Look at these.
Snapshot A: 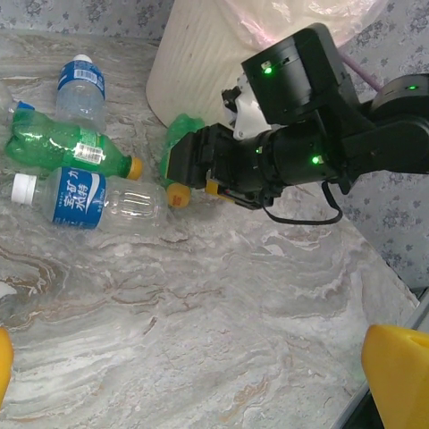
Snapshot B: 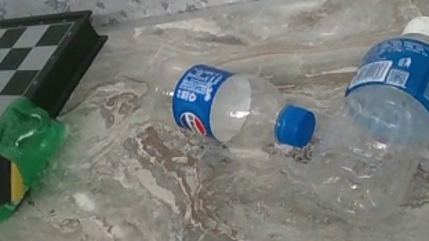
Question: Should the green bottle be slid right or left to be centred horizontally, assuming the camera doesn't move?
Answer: Right

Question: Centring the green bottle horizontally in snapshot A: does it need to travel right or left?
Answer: Right

